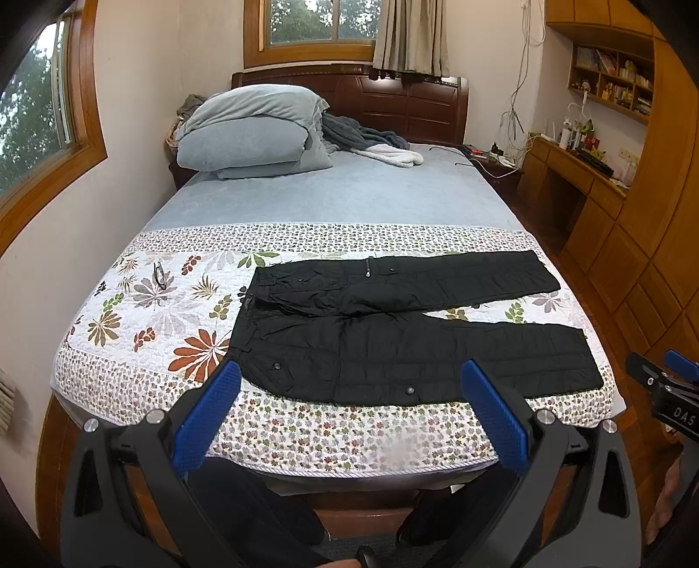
Operator: Is it more than 3000 mm from the camera to the spot at pixel <403, 117>?
Robot: no
Operator: I want to know how far the spot at pixel <253, 115> is from the camera. Answer in millimeters. A rough figure will do. Use a full sentence.
Robot: The estimated depth of the spot at pixel <253, 115> from the camera is 1047 mm.
Operator: What is the true 3D distance from the spot at pixel <253, 115> to the spot at pixel <507, 82>? Answer in millimeters. A rough figure will do. Use a full sentence.
Robot: From the spot at pixel <253, 115> to the spot at pixel <507, 82> it is 2023 mm.
Operator: Compute the depth of the spot at pixel <579, 340> in camera coordinates. Answer in millimeters. A rough figure will do. Use a full sentence.
Robot: The spot at pixel <579, 340> appears at a camera distance of 551 mm.
Operator: Which is farther from the spot the photo was taken from, the spot at pixel <319, 296> or the spot at pixel <304, 116>? Use a full sentence.
Robot: Looking at the spot at pixel <319, 296> and the spot at pixel <304, 116>, the one further back is the spot at pixel <304, 116>.
Operator: Is it the spot at pixel <393, 387> or the spot at pixel <507, 82> that's closer to the camera? Use a full sentence.
Robot: Checking the spot at pixel <393, 387> against the spot at pixel <507, 82>, the one with less depth is the spot at pixel <393, 387>.
